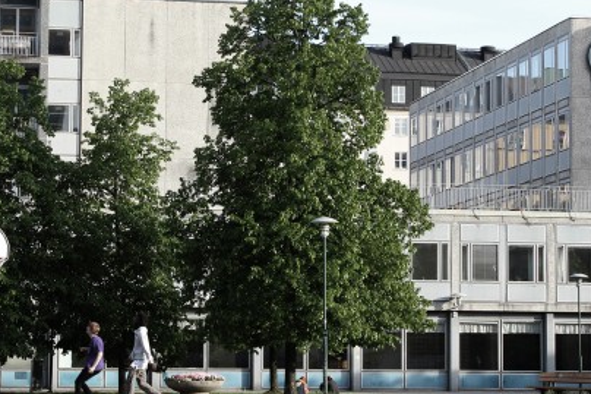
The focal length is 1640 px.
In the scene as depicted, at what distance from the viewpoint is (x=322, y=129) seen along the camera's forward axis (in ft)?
152

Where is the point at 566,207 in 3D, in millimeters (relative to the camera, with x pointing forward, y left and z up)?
(66060, -10861, -409)

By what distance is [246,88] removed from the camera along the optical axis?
155 feet

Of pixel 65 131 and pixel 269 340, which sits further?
pixel 65 131

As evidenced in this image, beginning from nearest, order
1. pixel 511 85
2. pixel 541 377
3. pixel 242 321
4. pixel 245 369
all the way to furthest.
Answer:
pixel 541 377 → pixel 242 321 → pixel 245 369 → pixel 511 85

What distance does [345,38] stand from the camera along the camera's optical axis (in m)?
48.1

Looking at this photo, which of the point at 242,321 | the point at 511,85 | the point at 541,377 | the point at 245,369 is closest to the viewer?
the point at 541,377

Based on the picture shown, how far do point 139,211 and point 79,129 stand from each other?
21931mm

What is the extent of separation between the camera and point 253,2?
47.9 metres

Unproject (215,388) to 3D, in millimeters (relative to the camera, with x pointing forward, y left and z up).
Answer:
(46719, 2272, -5462)

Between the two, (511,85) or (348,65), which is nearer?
(348,65)

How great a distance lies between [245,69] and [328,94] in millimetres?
2589

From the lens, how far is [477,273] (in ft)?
208

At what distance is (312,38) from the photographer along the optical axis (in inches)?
1890

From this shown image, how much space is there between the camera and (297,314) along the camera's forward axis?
150 feet

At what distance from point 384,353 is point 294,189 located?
18827mm

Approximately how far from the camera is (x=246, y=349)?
1862 inches

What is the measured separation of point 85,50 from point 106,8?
2086 mm

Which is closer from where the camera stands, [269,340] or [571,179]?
[269,340]

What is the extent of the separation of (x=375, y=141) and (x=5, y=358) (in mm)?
12133

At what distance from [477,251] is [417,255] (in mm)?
2362

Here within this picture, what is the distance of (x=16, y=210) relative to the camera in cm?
4572

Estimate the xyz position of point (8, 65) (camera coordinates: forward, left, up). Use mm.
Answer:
(46910, 8260, 3784)
